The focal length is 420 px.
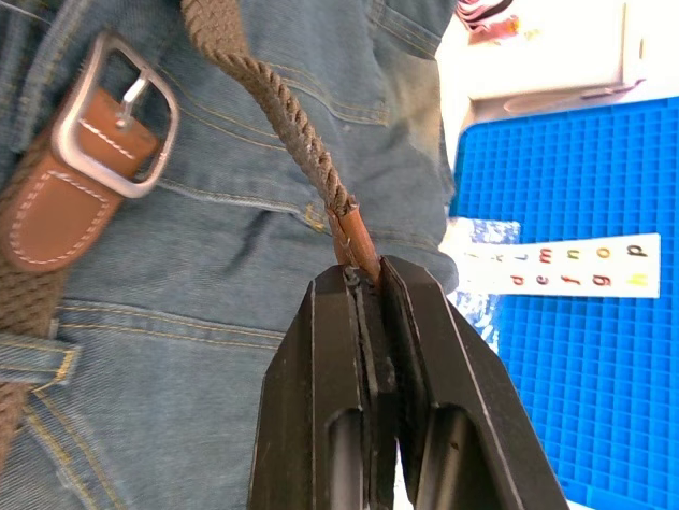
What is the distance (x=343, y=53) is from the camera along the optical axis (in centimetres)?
25.7

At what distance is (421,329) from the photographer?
0.066 metres

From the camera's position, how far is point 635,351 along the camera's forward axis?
359 millimetres

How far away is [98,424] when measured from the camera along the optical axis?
14.7cm

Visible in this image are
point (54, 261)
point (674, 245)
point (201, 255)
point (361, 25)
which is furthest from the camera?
point (674, 245)

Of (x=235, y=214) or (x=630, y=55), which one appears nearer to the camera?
(x=235, y=214)

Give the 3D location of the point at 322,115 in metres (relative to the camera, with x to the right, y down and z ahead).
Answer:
(-0.009, -0.077, 0.234)

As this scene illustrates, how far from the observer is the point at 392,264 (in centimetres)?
8.3

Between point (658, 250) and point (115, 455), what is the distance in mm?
409

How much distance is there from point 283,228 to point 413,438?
0.164 m

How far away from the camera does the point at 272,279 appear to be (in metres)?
0.211

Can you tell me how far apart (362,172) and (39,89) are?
0.193 meters

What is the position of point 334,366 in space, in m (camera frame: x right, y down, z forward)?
(-0.001, 0.016, 0.060)

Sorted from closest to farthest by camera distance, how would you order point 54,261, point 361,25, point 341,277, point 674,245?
1. point 341,277
2. point 54,261
3. point 361,25
4. point 674,245

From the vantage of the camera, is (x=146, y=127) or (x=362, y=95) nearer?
(x=146, y=127)

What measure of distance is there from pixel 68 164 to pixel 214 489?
0.475 ft

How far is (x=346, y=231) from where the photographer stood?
89 millimetres

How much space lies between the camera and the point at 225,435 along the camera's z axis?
0.626ft

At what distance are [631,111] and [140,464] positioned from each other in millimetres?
491

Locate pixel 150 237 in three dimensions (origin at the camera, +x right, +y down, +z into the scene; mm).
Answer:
(-72, -7, 160)

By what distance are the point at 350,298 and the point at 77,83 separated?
0.325ft

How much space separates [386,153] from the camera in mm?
293
